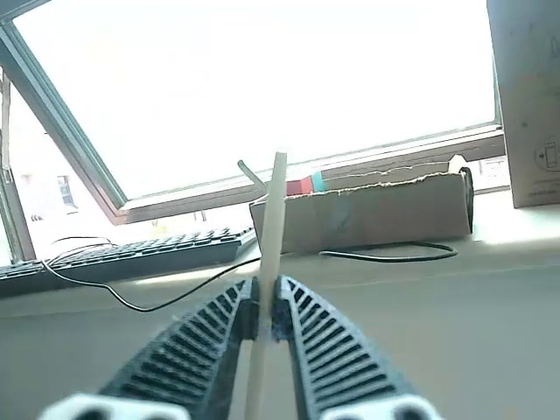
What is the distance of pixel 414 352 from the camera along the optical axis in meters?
0.35

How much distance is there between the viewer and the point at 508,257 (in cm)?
28.2

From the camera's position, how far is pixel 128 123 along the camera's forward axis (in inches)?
30.54

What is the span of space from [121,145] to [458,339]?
725 mm

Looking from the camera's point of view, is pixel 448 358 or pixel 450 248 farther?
pixel 448 358

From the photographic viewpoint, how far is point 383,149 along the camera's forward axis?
27.40 inches

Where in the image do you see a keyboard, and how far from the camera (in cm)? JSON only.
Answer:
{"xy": [132, 252], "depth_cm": 41.0}

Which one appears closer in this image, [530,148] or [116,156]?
[530,148]

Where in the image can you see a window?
(263, 87)

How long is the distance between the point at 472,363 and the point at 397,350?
0.06 meters

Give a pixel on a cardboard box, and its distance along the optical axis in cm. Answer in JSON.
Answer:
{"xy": [367, 214], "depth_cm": 30.8}

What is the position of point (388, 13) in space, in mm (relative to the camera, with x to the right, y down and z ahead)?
(142, -285, 574)

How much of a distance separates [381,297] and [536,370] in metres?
0.14

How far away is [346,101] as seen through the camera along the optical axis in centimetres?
66.7

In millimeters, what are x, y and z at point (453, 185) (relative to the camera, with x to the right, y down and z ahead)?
(116, -18, 279)

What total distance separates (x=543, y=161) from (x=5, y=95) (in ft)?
2.61

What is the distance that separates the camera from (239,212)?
806mm

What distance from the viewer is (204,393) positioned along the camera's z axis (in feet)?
0.27

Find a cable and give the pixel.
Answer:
(386, 259)

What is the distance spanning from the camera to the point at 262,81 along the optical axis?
67.3 centimetres

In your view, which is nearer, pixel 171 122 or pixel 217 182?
pixel 171 122
